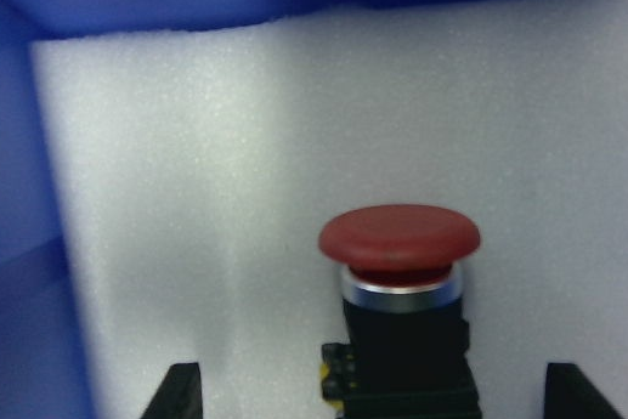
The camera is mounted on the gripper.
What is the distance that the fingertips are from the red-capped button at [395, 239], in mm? roughly 56 mm
